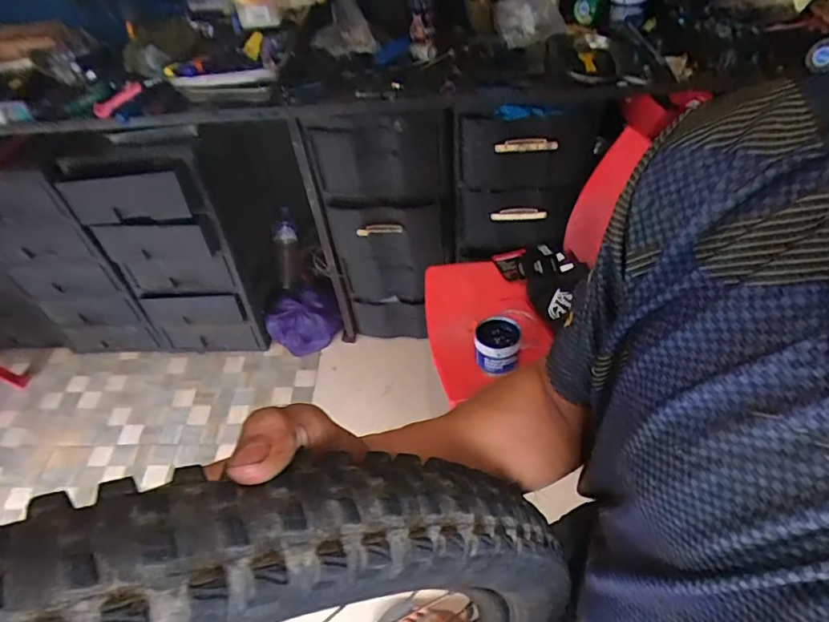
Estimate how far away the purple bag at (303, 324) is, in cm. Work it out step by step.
Edge pixels: (265, 320), (342, 320)
Physical size: about 25.7 cm
Size in pixels = 342 - 265 = 77 px
Focal length: about 530 px
Depth = focal length * physical size / size in pixels = 530 * 25.7 / 77 = 176.9 cm
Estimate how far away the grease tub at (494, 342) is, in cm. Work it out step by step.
Edge pixels: (496, 316), (496, 376)
Physical size: about 13.4 cm
Size in pixels = 376 - 316 = 60 px
Depth = focal length * physical size / size in pixels = 530 * 13.4 / 60 = 118.4 cm
